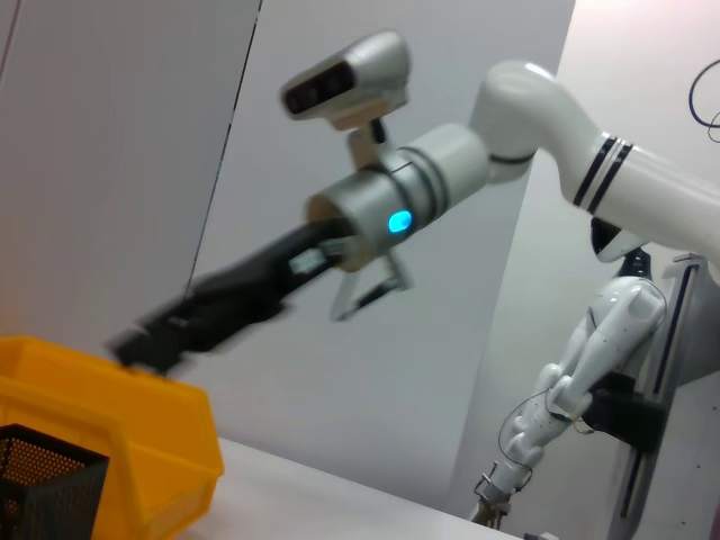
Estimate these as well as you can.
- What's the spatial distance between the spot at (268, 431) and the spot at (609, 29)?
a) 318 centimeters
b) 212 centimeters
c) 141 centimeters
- b) 212 centimeters
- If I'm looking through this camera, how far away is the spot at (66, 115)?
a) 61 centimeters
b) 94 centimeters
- a) 61 centimeters
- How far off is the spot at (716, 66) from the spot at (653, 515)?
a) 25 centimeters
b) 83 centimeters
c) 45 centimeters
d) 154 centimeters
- d) 154 centimeters
